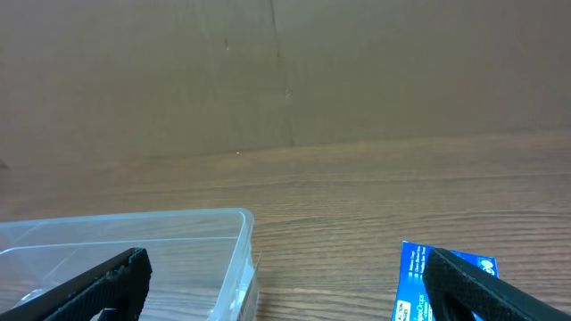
With the gripper as reference, the blue box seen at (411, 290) sits to the right.
Compared with the jaws, the container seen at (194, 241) is off to the left.
Measured along the approach axis, the fingertips are short of the blue box by 11.0cm.
In the wrist camera image, pointing straight at the blue box requires the gripper to move down.
